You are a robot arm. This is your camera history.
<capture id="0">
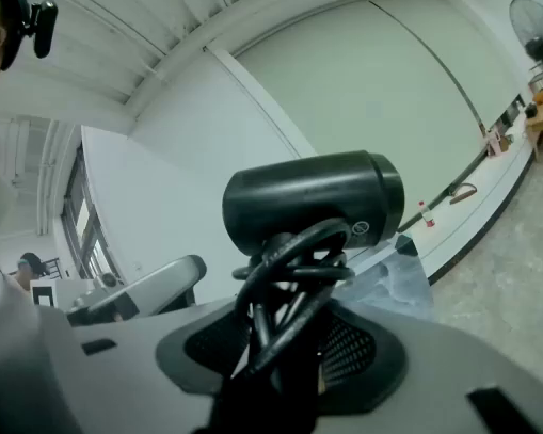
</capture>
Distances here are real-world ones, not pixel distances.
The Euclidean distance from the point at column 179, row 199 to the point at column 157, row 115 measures 84 cm.
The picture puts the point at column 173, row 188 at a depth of 118 cm.
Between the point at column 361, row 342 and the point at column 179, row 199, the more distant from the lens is the point at column 179, row 199.
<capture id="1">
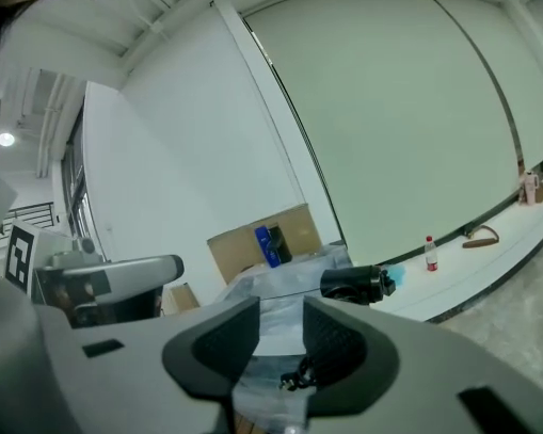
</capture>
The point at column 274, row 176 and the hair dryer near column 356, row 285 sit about 59 cm from each other.
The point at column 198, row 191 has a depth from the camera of 86 cm.
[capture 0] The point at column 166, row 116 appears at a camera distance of 113 cm.
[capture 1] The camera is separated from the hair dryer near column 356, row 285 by 26 cm.
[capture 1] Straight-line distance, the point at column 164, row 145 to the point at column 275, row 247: 96 cm.
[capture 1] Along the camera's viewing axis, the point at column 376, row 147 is 74 cm out.
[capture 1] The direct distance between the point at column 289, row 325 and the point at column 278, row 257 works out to 27 cm.
